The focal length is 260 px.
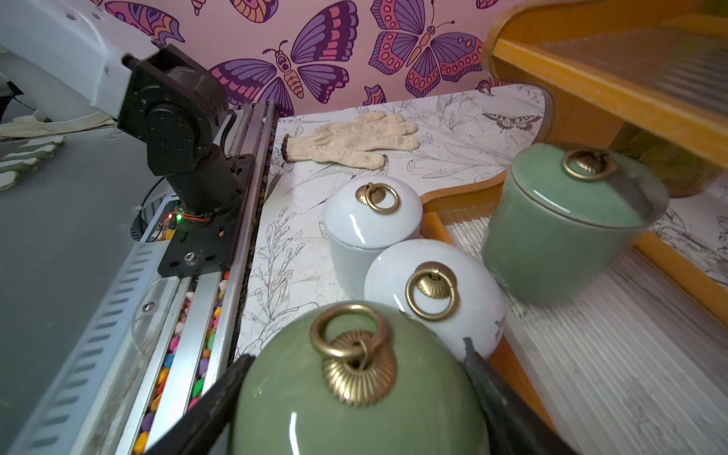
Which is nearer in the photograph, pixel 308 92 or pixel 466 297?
pixel 466 297

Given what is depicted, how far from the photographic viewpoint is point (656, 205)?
138 mm

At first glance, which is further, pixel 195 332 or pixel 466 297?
pixel 195 332

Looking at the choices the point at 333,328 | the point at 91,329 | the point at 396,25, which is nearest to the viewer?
the point at 333,328

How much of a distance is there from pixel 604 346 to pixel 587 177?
0.13 meters

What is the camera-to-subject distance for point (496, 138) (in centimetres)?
39.3

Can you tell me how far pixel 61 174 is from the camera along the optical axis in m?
0.40

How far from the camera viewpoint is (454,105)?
0.48m

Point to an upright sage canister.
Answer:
(300, 413)

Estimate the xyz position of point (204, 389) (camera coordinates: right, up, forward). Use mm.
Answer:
(-114, -115, 189)

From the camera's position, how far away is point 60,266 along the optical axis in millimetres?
277

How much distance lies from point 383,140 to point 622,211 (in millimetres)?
302

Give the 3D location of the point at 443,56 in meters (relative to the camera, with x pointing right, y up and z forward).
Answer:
(0.183, 0.333, 0.548)

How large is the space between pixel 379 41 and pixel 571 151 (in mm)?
476

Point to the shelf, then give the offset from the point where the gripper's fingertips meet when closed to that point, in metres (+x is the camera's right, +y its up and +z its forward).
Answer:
(591, 90), offset (0.102, 0.105, 0.017)

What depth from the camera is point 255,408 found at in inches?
2.67

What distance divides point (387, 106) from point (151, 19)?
438mm

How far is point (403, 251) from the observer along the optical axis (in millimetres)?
143

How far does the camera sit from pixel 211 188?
284 millimetres
